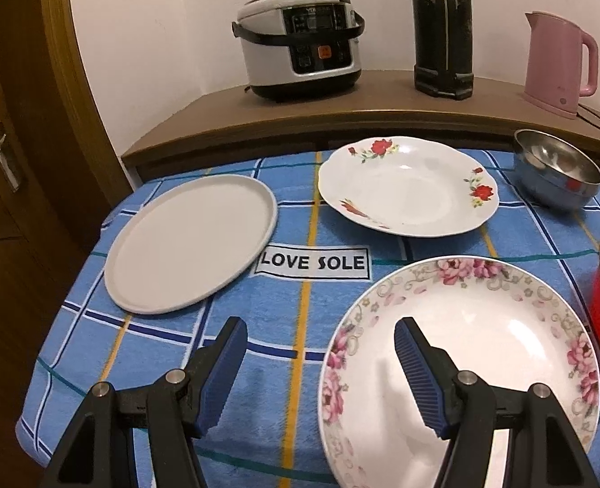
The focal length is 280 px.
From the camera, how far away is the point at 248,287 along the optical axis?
0.210m

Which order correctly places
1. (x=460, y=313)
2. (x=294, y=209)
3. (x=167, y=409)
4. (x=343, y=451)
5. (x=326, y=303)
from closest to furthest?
(x=167, y=409) → (x=343, y=451) → (x=460, y=313) → (x=326, y=303) → (x=294, y=209)

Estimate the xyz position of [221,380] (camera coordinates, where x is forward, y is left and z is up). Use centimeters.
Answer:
(8.4, 2.8, -4.6)

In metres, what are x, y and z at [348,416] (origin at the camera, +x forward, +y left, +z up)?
(0.120, -0.024, -0.088)

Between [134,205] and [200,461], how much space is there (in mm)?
344

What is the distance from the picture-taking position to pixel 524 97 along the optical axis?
395mm

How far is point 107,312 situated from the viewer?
0.214m

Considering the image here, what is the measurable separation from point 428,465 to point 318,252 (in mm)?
177

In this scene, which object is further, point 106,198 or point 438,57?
point 106,198

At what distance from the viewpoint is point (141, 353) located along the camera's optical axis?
0.178 meters

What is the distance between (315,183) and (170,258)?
0.565 ft

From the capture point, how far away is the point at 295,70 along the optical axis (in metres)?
0.369

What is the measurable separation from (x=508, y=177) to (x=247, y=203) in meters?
0.319

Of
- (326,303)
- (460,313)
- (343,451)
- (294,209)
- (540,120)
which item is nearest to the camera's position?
(343,451)

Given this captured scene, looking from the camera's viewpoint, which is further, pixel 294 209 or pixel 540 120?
pixel 540 120

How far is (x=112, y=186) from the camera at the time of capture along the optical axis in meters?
0.405

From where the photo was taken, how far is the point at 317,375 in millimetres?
154

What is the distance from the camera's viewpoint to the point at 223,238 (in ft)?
0.850

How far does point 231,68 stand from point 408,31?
0.490 meters

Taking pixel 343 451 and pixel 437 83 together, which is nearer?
pixel 343 451

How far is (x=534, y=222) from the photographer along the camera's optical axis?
20.9 centimetres

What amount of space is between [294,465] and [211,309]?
128 mm

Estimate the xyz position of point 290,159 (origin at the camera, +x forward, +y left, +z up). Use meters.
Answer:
(0.350, 0.013, 0.111)
